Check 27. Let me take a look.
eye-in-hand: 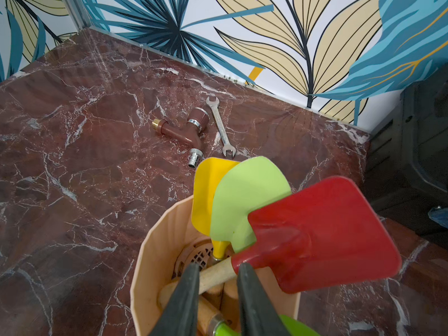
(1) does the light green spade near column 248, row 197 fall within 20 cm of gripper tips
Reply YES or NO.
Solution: YES
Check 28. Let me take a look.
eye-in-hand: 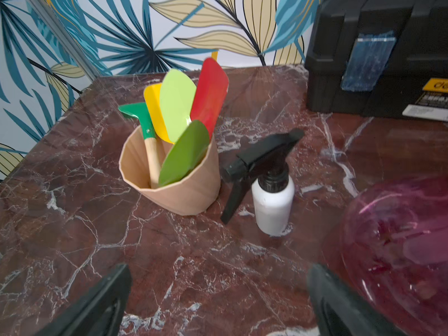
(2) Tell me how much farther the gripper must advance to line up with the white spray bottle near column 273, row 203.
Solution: Estimated 10.3 cm.
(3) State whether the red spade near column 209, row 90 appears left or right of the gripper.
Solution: I'm going with left.
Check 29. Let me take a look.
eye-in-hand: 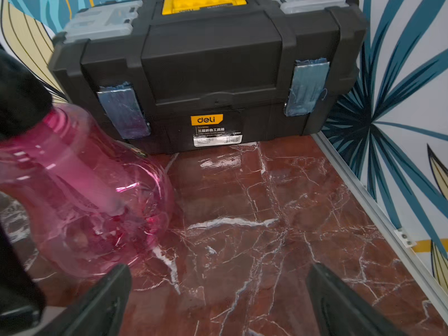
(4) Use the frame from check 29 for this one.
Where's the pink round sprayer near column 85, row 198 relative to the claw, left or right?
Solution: I'd say left.
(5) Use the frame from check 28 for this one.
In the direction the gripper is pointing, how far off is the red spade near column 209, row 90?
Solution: Approx. 18.4 cm.
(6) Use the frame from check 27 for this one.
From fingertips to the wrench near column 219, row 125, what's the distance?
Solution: 31.4 cm away.
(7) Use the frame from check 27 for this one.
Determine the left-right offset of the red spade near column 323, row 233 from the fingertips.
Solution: It's 7.6 cm to the right.
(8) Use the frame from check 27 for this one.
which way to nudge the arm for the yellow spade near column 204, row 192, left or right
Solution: left
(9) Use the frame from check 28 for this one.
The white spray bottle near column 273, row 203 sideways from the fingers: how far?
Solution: 5.8 cm to the right, roughly.
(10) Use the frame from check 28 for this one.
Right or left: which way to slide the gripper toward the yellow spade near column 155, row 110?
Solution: Looks like left.
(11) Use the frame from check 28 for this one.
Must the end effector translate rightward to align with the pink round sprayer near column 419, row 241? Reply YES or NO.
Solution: YES
